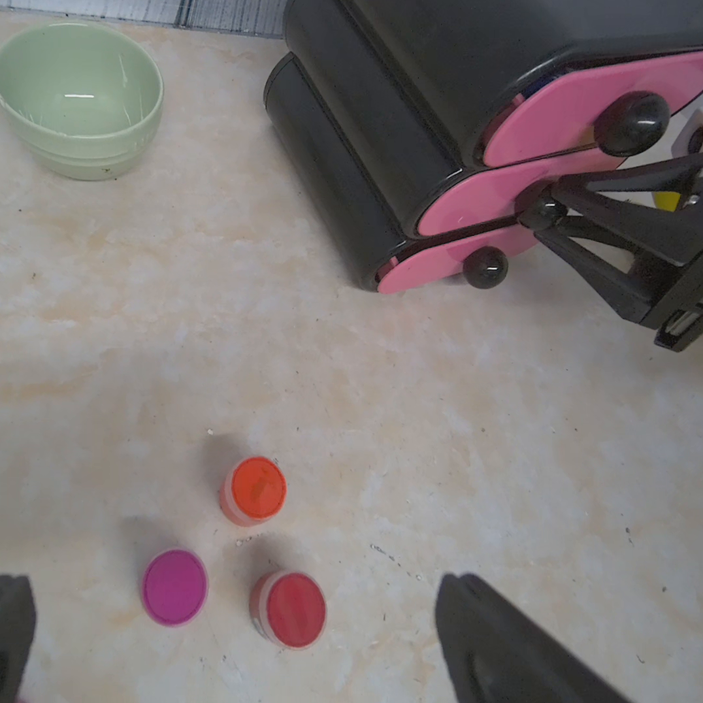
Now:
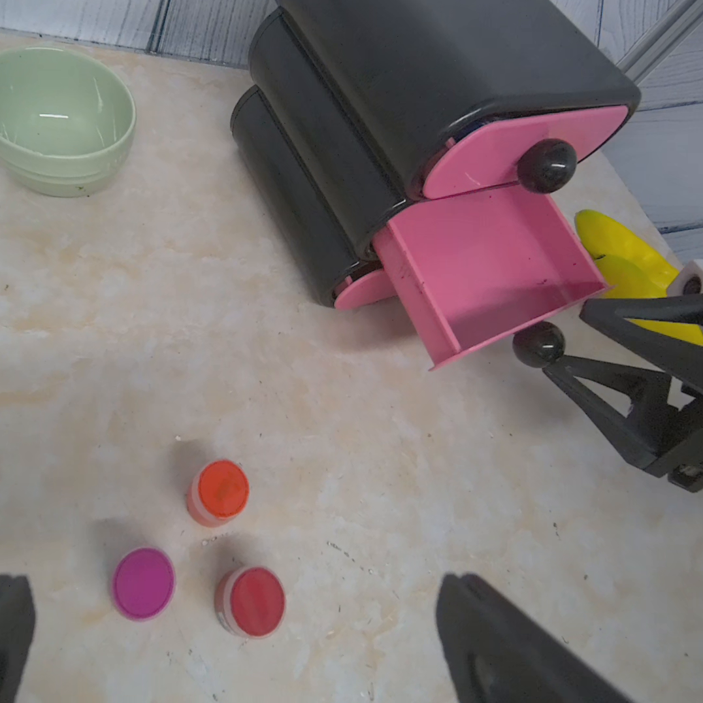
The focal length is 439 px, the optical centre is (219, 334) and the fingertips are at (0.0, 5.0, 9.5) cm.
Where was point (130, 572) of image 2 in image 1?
[161, 573]
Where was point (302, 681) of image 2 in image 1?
[344, 694]
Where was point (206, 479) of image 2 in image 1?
[240, 477]
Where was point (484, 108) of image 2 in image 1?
[560, 56]
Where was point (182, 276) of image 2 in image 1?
[214, 261]
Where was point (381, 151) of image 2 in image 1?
[433, 116]
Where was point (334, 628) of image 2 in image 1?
[379, 638]
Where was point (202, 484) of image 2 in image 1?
[236, 482]
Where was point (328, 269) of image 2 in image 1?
[370, 250]
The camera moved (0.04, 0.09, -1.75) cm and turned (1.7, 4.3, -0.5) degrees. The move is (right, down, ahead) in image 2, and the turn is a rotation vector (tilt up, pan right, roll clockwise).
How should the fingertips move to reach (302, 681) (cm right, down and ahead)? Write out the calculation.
In image 1: (344, 694)
Lens distortion: small
Corrected for the turn = (344, 694) rotated by (-1.7, -4.3, 0.5) degrees = (309, 710)
Disparity in y = 710 − 681 = 29 px
Pixels from centre = 710 − 334 = 376 px
Depth = (focal length × move down − pixels from centre × move ahead) / disparity = (439 × 0.09 − 376 × (-1.75)) / 29 = (39.51 − (-658)) / 29 = 697.51 / 29 = 24.1 cm
Right of the camera ≈ 4.5 cm
Down from the camera ≈ 17.8 cm
Offset = (right, down, depth) − fingertips = (4.5, 17.8, 24.1) − (0.0, 5.0, 9.5) = (4.5, 12.8, 14.6) cm
Between the fingers? no
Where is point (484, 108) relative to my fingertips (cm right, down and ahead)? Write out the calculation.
In image 1: (560, 56)
Lens distortion: small
Corrected for the turn = (560, 56) rotated by (-1.7, -4.3, 0.5) degrees = (507, 90)
Disparity in x = 507 − 484 = 23 px
Pixels from centre = 507 − 219 = 288 px
Depth = (focal length × move right − pixels from centre × move ahead) / disparity = (439 × 0.04 − 288 × (-1.75)) / 23 = (17.56 − (-504)) / 23 = 521.56 / 23 = 22.7 cm
Right of the camera ≈ 13.7 cm
Down from the camera ≈ -11.0 cm
Offset = (right, down, depth) − fingertips = (13.7, -11.0, 22.7) − (0.0, 5.0, 9.5) = (13.7, -16.0, 13.2) cm
Between the fingers? no
